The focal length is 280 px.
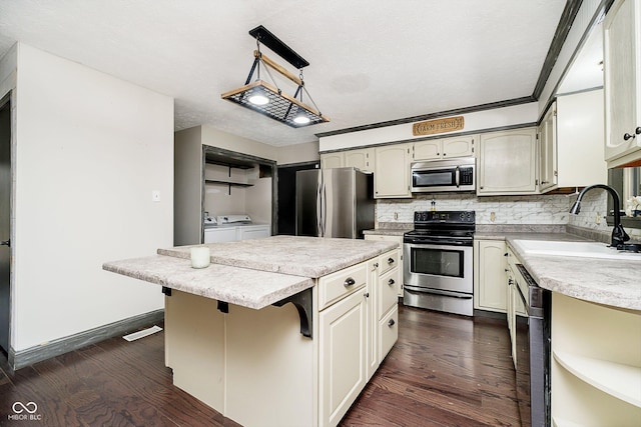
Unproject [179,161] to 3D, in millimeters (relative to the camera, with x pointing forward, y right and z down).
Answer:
(4273, -2182, -808)

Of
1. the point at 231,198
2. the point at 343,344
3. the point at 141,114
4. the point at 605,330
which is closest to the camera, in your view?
the point at 605,330

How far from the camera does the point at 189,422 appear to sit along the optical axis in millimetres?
1496

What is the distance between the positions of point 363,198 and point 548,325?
2.84m

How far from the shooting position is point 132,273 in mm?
1297

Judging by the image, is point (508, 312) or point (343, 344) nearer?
point (343, 344)

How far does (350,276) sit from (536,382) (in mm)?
887

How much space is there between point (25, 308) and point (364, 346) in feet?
8.23

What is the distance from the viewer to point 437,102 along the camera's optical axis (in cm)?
317

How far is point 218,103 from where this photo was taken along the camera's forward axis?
10.6 ft

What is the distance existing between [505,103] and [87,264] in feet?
14.8

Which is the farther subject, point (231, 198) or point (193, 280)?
point (231, 198)

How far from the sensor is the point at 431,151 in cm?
358

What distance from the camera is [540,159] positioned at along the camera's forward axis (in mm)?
2912

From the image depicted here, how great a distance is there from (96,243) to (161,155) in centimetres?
107

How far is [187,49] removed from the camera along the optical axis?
2.15m

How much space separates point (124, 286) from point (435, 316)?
10.5 feet

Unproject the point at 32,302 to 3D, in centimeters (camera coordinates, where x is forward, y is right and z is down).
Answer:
(210, -219, 68)

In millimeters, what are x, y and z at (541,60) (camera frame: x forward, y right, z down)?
(2271, 1820, -1263)

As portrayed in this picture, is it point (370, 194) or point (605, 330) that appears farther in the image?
point (370, 194)

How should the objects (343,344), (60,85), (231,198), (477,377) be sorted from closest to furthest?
1. (343,344)
2. (477,377)
3. (60,85)
4. (231,198)

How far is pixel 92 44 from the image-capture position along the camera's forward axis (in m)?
2.09

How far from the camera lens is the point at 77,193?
234 cm
